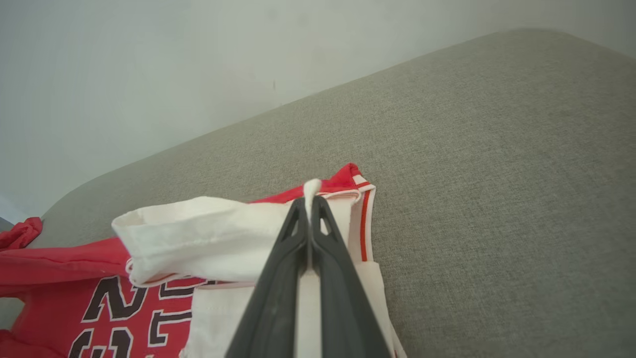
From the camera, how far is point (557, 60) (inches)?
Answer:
That's 9.2 inches.
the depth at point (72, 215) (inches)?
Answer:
The camera is 14.9 inches from point (72, 215).
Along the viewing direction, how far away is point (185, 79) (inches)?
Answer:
Roughly 20.3 inches from the viewpoint.
